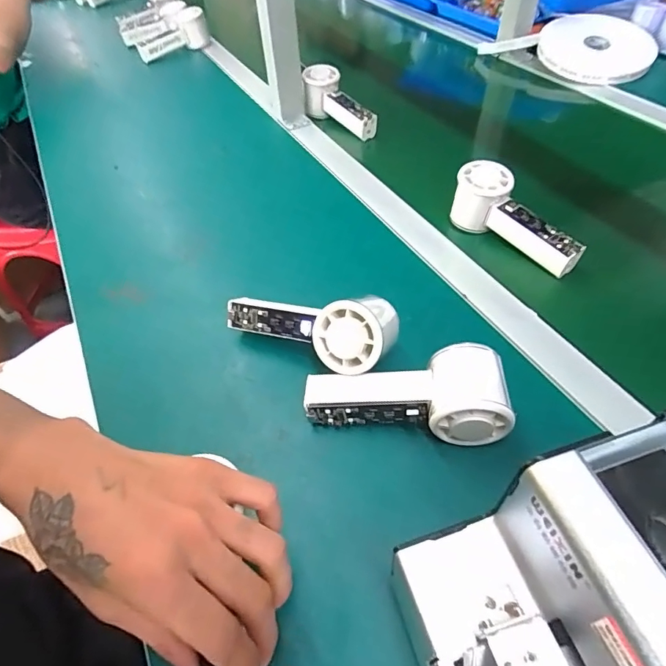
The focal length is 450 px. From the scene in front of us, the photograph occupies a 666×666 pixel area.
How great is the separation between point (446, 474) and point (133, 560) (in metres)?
0.218

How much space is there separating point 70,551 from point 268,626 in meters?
0.103

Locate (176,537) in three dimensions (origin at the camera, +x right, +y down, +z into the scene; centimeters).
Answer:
(-7.2, 9.4, 20.4)

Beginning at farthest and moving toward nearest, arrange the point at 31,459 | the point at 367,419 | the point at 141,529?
the point at 367,419 → the point at 31,459 → the point at 141,529

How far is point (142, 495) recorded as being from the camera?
22.0cm

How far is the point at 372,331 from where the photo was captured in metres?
0.334

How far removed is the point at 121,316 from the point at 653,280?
43.07 inches

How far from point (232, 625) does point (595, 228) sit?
509 mm

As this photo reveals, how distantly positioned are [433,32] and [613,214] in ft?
2.301

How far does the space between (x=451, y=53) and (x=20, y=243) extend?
1.126 m

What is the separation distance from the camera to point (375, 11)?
1135 mm

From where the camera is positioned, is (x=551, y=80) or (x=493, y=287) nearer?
(x=493, y=287)

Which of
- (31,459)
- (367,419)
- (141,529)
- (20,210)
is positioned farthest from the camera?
(20,210)

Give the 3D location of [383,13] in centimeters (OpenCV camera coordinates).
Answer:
(12.6, -78.9, 109.9)

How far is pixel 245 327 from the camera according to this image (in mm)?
402

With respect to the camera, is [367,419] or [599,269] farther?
[599,269]

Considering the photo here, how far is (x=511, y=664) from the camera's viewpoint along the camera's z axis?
6.85 inches

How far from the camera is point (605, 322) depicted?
43.0 centimetres

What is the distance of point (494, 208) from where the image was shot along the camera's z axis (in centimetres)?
47.3

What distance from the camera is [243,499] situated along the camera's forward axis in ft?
0.810

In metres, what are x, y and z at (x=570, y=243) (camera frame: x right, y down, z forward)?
(0.231, -0.087, 0.437)

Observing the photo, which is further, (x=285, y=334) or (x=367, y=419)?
(x=285, y=334)

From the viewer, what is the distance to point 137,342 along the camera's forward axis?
1.130 meters
